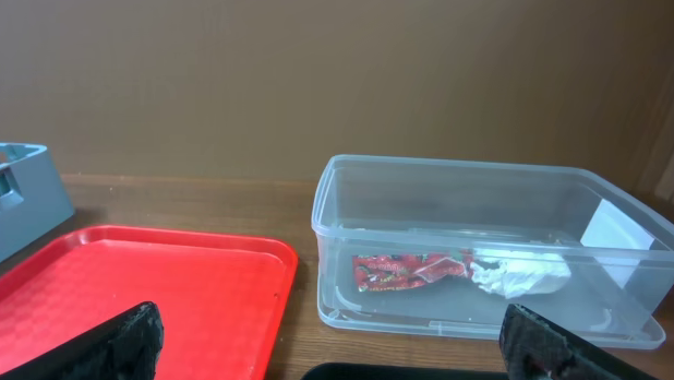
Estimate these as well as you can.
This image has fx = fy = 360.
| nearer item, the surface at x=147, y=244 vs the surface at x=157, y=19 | the surface at x=147, y=244 |
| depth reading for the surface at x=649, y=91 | 54.4 cm |
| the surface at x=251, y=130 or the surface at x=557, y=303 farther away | the surface at x=251, y=130 |
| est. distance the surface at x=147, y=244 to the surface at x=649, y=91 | 75.7 cm |
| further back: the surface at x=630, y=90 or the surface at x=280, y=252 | the surface at x=630, y=90 |
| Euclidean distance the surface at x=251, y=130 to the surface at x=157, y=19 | 21.3 cm |
